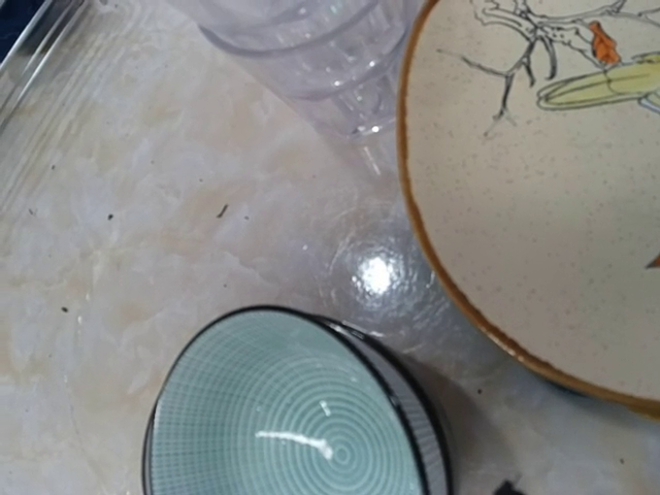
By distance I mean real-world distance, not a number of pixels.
Please estimate how far the spot at (442, 48) lies from the spot at (309, 472). 16.7 centimeters
need distance the spot at (620, 45) to the spot at (458, 441) 16.5 centimeters
I want to know how far the spot at (35, 422) is from the camera. 28.0 centimeters
What distance separates the spot at (572, 138) from the spot at (165, 321)? 20.6 centimeters
How far away does the spot at (572, 138) sit from the point where this was shot? 16.7 centimeters
The spot at (620, 45) — depth? 16.7 centimeters
Is the spot at (165, 321) more in the foreground than the spot at (309, 472)? Reply YES or NO. NO
